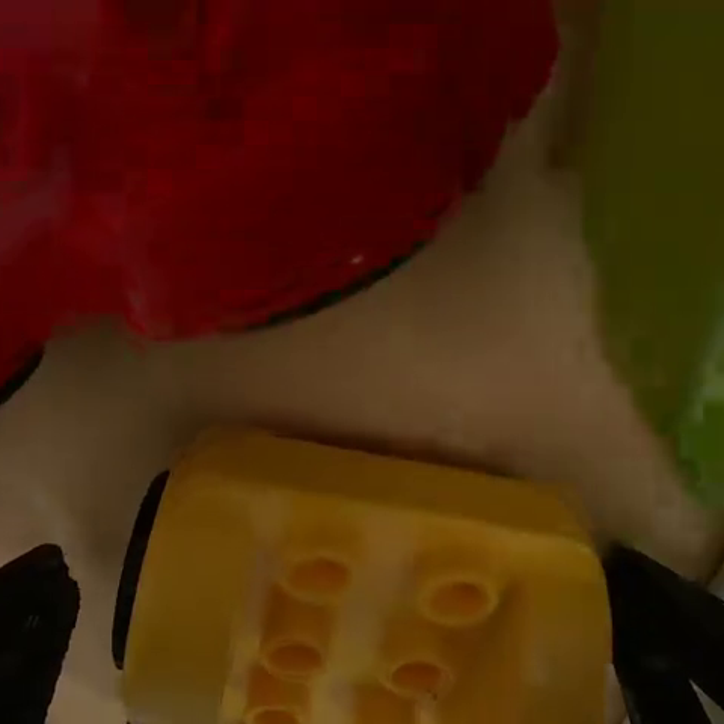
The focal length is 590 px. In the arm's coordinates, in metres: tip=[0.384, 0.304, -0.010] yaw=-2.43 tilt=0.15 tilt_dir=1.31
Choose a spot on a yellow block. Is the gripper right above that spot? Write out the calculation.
Yellow block: pixel (370, 604)
Spot straight below the gripper: (332, 581)
Offset right in the image ≈ 0.006 m
Offset up in the image ≈ 0.017 m, after correcting for the viewing angle (in raw pixels, the point is below the landing spot)
Image right, in the arm's axes = (cos(yaw), sin(yaw)) = (cos(-2.43), sin(-2.43)) = (-0.757, -0.653)
Image up, in the arm's axes = (-sin(yaw), cos(yaw)) = (0.653, -0.757)
Move = offset right × image right + offset up × image up = 0.006 × (-0.757, -0.653) + 0.017 × (0.653, -0.757) = (0.007, -0.017) m
New position = tip + move = (0.384, 0.304) + (0.007, -0.017) = (0.391, 0.287) m
Distance to move = √(0.007² + (-0.017)²) = 0.018 m
Lined up (within 0.02 m)? 0.018 < 0.02, so yes
